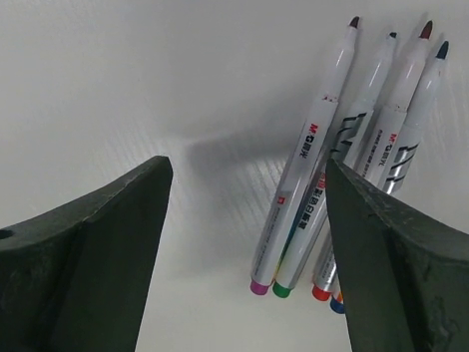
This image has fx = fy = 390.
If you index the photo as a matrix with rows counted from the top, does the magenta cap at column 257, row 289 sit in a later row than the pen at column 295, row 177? Yes
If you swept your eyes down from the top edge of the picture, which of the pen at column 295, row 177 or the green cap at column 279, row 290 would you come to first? The pen
